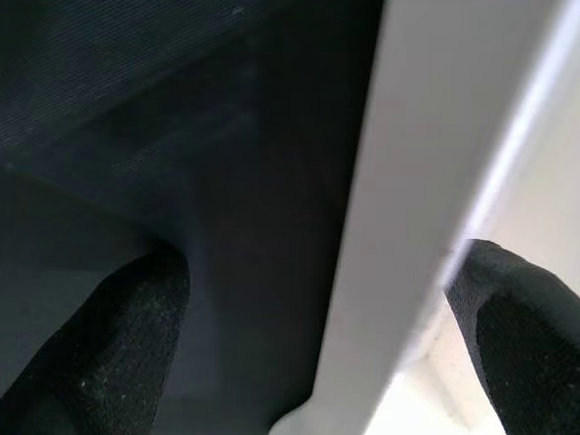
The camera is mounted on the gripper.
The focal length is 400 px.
Question: What's the camera depth reading for the spot at (391, 25) in inches? Answer in JSON.
Answer: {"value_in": 2.7}

Question: What's the camera depth reading for the spot at (269, 139) in inches? Answer in JSON.
Answer: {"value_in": 3.2}

Question: What's the camera depth reading for the spot at (379, 100) in inches? Answer in JSON.
Answer: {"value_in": 2.9}

Question: What's the camera depth reading for the spot at (26, 246) in inches? Answer in JSON.
Answer: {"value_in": 3.3}

